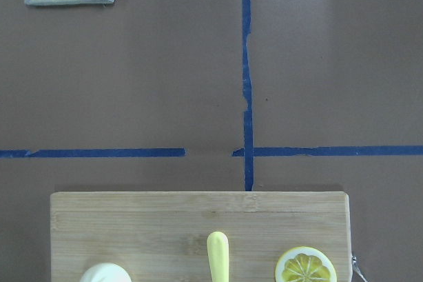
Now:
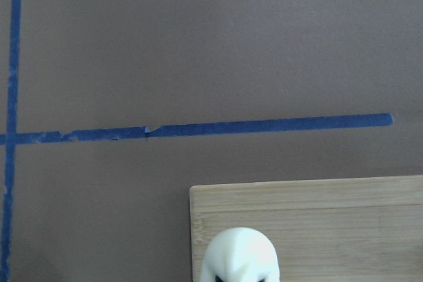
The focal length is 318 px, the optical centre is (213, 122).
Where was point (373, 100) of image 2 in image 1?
[174, 138]
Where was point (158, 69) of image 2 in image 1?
[37, 110]
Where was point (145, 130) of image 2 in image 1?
[28, 152]
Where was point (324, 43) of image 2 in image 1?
[146, 96]
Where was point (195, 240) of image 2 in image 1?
[52, 228]
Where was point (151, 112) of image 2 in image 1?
[33, 140]
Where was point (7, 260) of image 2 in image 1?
out of view
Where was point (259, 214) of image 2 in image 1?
[90, 213]
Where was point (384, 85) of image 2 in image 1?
[182, 128]
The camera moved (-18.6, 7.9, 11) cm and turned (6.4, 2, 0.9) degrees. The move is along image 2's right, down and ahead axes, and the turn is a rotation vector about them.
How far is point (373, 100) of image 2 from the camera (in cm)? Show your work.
Match in image 1: (174, 138)
Lens distortion: small
Without the rotation = (174, 138) rotated by (-6.4, -2, -0.9) degrees = (163, 175)
Shift in x = 163 - 373 = -210 px
Pixels from centre = 163 - 213 = -50 px
Depth = (focal length * move right - pixels from centre * move ahead) / shift = (318 * (-18.6) - (-50) * 11) / (-210) = (-5914.8 - (-550)) / (-210) = -5364.8 / (-210) = 25.5 cm
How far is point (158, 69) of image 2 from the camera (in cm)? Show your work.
Match in image 1: (37, 110)
Lens distortion: small
Without the rotation = (37, 110) rotated by (-6.4, -2, -0.9) degrees = (22, 149)
Shift in x = 22 - 158 = -136 px
Pixels from centre = 22 - 213 = -191 px
Depth = (focal length * move right - pixels from centre * move ahead) / shift = (318 * (-18.6) - (-191) * 11) / (-136) = (-5914.8 - (-2101)) / (-136) = -3813.8 / (-136) = 28.0 cm
